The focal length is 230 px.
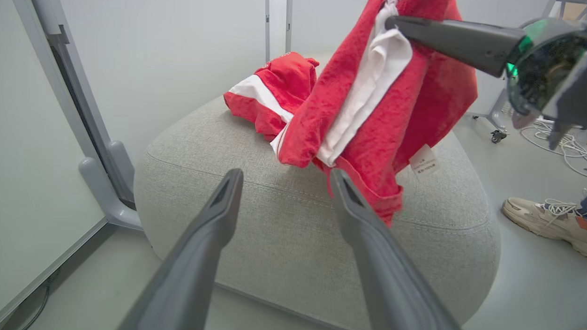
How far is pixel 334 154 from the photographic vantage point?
0.589 ft

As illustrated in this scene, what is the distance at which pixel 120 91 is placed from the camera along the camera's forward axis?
1.790 ft

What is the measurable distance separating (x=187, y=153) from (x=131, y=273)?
40.4 centimetres

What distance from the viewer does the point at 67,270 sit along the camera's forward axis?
53.1 cm

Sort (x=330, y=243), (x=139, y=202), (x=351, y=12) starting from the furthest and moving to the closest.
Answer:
(x=351, y=12) → (x=139, y=202) → (x=330, y=243)

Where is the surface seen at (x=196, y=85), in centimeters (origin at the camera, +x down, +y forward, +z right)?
(-28.5, 80.9, -34.6)

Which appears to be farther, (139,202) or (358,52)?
(139,202)

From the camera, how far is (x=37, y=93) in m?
0.385

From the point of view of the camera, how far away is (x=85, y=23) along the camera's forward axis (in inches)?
17.13

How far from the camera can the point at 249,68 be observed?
45.94 inches

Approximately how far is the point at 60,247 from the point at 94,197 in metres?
0.121

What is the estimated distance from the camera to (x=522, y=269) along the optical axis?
0.554m

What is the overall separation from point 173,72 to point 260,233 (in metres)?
0.633

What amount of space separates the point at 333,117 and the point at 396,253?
0.428 ft

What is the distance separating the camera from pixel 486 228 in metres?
0.256

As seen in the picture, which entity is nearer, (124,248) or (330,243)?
(330,243)

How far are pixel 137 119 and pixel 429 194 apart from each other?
0.694m

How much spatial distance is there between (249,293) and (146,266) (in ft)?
1.066

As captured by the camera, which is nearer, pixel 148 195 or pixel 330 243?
pixel 330 243

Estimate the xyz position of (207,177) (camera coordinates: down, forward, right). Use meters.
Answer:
(0.017, 0.317, -0.119)

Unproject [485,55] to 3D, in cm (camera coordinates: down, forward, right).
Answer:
(-6.4, 12.8, 11.2)

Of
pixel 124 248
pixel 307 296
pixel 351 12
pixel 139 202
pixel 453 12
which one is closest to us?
pixel 453 12

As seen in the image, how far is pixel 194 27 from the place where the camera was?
2.414ft
